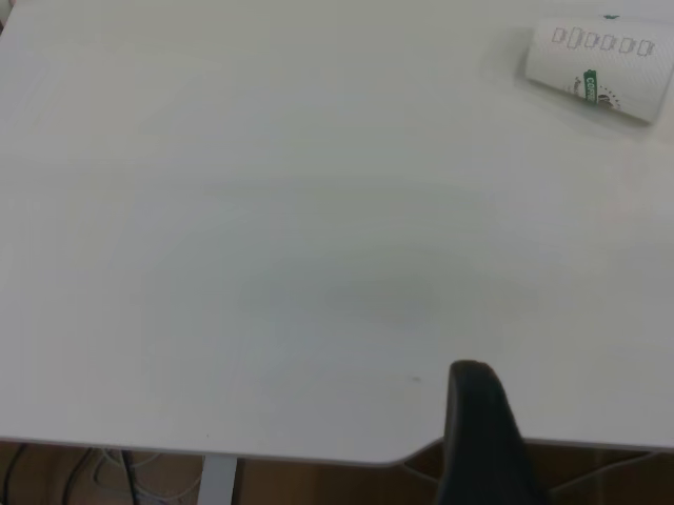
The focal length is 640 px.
Ranking the spot at (613, 489) and the spot at (322, 329) by distance from the camera, which comes out farther? The spot at (613, 489).
Estimate the true distance between the spot at (621, 412) and the spot at (431, 84). 0.330 m.
please estimate depth for the spot at (91, 380) 0.488 m.
Estimate the true distance between the spot at (322, 329) and the spot at (613, 489). 0.984 m.
